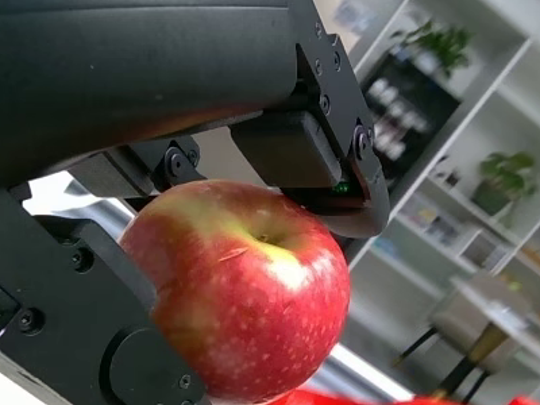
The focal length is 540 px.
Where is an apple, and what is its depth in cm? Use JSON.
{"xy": [236, 285], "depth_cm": 13.7}
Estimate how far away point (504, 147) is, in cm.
388.3
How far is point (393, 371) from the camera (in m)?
3.485
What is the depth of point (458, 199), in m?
3.725
